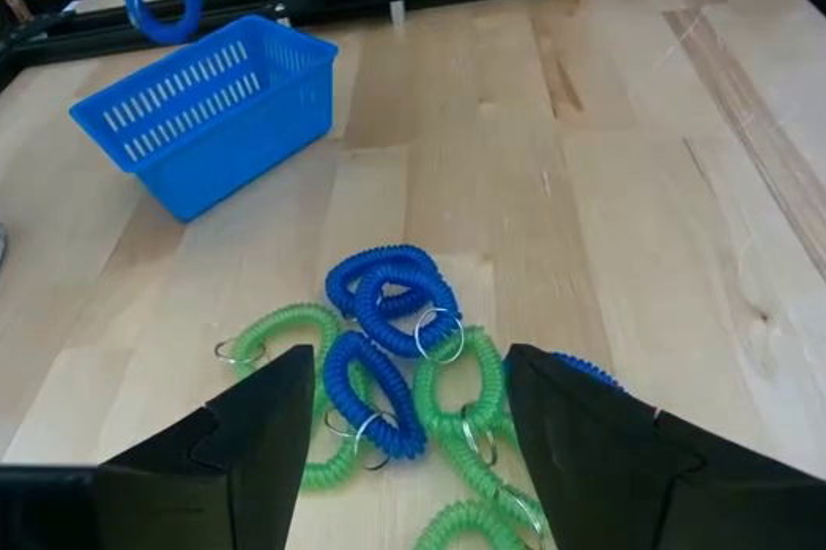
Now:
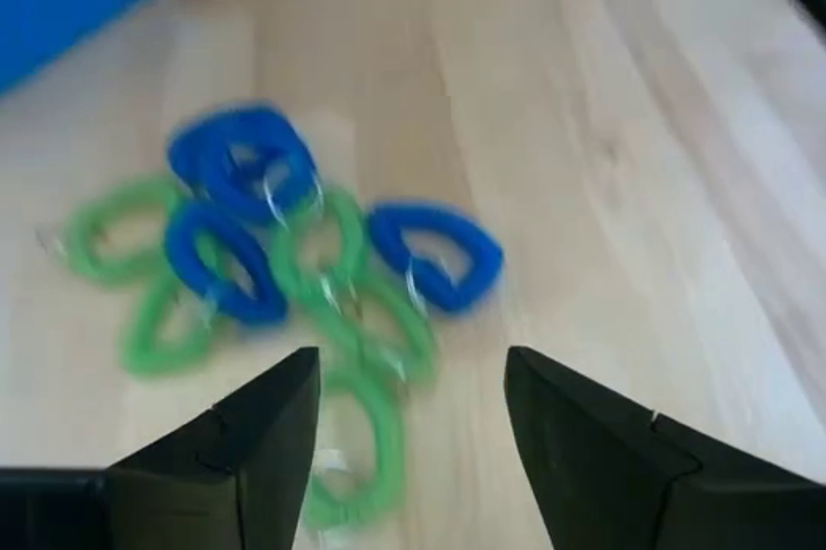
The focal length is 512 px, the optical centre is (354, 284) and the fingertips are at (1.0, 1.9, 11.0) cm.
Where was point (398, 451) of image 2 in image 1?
out of view
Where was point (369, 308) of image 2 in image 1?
[506, 454]
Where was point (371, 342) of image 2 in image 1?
[506, 489]
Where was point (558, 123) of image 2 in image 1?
[705, 283]
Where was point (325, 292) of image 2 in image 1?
[464, 433]
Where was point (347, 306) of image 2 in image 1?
[484, 450]
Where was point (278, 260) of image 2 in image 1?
[420, 396]
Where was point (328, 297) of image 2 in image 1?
[467, 438]
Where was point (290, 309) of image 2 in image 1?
[429, 445]
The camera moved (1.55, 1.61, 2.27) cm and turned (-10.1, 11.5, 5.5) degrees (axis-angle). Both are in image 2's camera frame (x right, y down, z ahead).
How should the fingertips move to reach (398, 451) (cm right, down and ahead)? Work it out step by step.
Same point in image 1: out of view, so can't triangulate
Depth ≈ 16.2 cm
Right of the camera = (x − centre x) × depth / focal length = (398 − 354) × 16.2 / 512 = 1.4 cm
Down from the camera = (y − centre y) × depth / focal length = (451 − 284) × 16.2 / 512 = 5.3 cm
Offset = (right, down, depth) − fingertips = (1.4, 5.3, 16.2) − (1.0, 1.9, 11.0) = (0.4, 3.4, 5.2) cm
Between the fingers? no
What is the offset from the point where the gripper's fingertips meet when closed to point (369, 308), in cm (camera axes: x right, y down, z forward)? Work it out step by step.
Same point in image 1: (506, 454)
Lens distortion: small
Without the rotation = (506, 454) rotated by (10.1, -11.5, -5.5) degrees = (405, 344)
Disparity in x = 405 − 369 = 36 px
Pixels from centre = 405 − 354 = 51 px
Depth = (focal length × move right − pixels from centre × move ahead) / disparity = (512 × 1.55 − 51 × 2.27) / 36 = (793.6 − 115.77) / 36 = 677.83 / 36 = 18.8 cm
Right of the camera = (x − centre x) × depth / focal length = (369 − 354) × 18.8 / 512 = 0.6 cm
Down from the camera = (y − centre y) × depth / focal length = (308 − 284) × 18.8 / 512 = 0.9 cm
Offset = (right, down, depth) − fingertips = (0.6, 0.9, 18.8) − (1.0, 1.9, 11.0) = (-0.4, -1.0, 7.8) cm
Between the fingers? no
